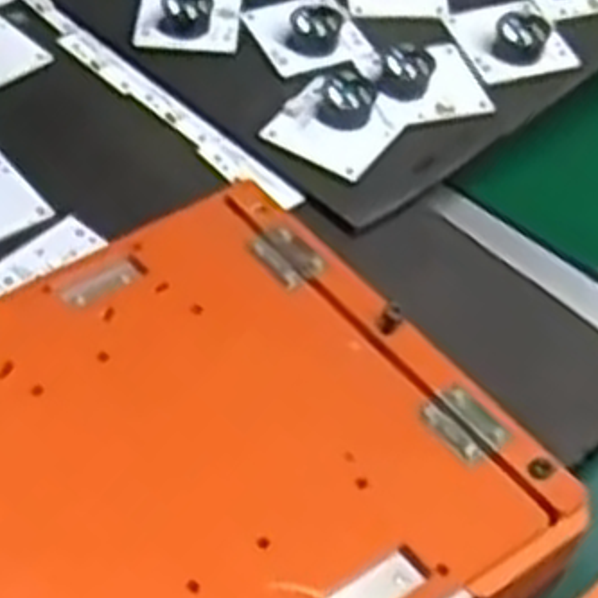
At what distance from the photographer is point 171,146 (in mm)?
529

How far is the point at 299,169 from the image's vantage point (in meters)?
0.520

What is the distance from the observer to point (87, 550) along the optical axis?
0.353 metres

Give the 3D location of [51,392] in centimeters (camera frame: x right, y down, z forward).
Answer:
(-7.5, 2.8, 39.0)

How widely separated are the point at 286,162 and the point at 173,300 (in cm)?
12.4

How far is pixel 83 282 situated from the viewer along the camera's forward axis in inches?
16.53

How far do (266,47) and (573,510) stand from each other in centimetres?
26.0

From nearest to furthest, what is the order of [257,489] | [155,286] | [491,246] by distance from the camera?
[257,489]
[155,286]
[491,246]

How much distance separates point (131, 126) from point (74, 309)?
0.143 meters

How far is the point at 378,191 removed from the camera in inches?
20.16

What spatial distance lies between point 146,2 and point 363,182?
13.8 cm

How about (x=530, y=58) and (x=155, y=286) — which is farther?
(x=530, y=58)

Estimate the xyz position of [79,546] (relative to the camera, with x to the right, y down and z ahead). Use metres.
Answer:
(-0.060, 0.068, 0.354)

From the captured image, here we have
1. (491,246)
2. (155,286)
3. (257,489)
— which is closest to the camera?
(257,489)

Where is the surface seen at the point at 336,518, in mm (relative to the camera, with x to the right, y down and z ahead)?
(10, 62, 371)

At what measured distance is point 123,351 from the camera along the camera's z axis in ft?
1.327

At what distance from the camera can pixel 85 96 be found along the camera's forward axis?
54.5cm

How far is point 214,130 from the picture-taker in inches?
20.95

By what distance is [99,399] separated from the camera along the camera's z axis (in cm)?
39.1

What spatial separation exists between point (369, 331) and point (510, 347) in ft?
0.262

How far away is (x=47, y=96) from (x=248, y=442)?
0.223 metres

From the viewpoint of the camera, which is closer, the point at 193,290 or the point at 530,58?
the point at 193,290

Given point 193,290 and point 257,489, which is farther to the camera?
point 193,290
